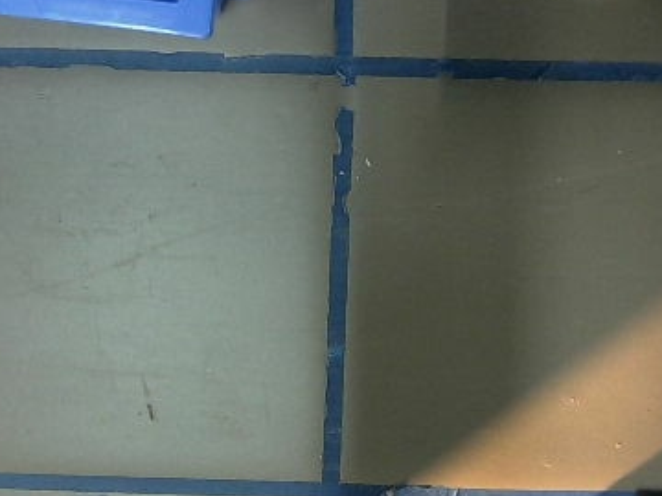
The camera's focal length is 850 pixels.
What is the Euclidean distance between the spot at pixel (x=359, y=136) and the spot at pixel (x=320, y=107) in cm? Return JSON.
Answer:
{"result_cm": 2.6}
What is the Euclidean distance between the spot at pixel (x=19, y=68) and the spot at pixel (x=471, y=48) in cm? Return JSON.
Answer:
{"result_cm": 23.7}
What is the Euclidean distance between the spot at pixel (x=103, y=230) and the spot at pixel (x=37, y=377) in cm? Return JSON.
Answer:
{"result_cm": 9.3}
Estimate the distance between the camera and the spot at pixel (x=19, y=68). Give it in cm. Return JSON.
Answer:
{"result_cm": 43.9}
